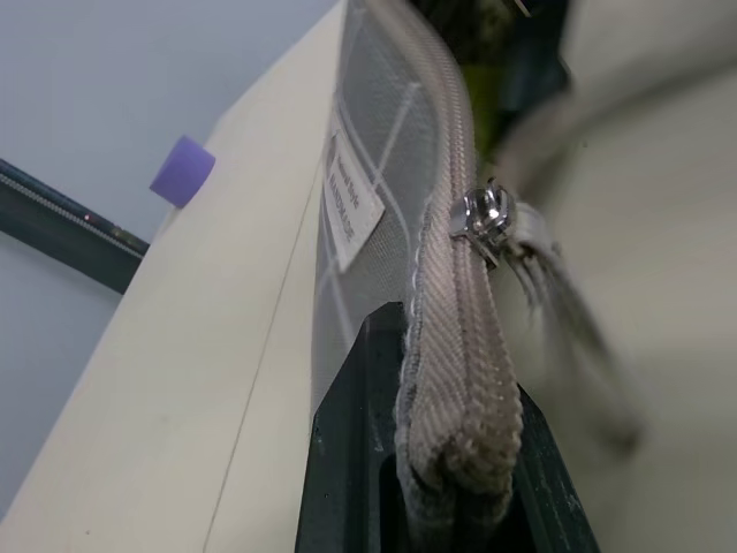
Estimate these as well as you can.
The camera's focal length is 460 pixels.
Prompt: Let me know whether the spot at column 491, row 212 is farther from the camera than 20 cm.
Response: nope

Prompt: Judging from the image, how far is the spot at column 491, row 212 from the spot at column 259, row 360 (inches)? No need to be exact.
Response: ~8 in

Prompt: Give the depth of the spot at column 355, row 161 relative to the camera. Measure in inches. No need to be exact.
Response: ~5 in

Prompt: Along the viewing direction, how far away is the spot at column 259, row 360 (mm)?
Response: ~256 mm

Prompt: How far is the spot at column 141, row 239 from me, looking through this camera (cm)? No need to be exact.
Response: ~86 cm

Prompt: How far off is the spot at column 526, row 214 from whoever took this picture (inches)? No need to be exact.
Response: ~3 in

